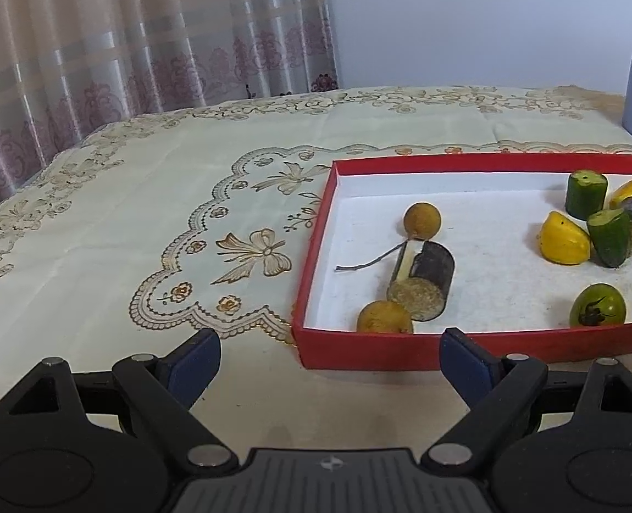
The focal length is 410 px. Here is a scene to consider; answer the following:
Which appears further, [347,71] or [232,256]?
[347,71]

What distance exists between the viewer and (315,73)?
1.32 meters

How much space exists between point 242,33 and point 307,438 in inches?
44.87

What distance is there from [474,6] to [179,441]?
127.5 centimetres

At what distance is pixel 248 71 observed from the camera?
1113mm

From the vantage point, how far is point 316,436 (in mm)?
184

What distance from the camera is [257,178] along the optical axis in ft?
1.35

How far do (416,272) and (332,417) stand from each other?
0.09 m

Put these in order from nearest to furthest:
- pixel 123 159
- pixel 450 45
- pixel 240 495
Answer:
pixel 240 495 < pixel 123 159 < pixel 450 45

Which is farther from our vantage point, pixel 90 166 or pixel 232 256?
pixel 90 166

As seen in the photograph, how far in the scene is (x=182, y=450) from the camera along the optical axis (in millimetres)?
64

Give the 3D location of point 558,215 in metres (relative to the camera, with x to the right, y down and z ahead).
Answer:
(0.168, -0.027, 0.250)

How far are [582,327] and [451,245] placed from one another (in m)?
0.12

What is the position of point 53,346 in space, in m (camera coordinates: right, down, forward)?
(-0.193, 0.068, 0.253)

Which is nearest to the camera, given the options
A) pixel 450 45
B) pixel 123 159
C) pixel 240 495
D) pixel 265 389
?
pixel 240 495

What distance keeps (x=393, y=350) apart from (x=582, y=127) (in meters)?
0.44

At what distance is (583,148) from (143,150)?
57.3 centimetres

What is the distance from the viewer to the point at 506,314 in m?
0.22

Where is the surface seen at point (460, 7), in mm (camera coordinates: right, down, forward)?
(420, -728, 992)

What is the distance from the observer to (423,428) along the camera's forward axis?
7.03 inches

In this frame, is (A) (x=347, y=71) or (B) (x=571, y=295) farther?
(A) (x=347, y=71)

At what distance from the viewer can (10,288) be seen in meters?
0.32

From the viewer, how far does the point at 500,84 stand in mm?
1078
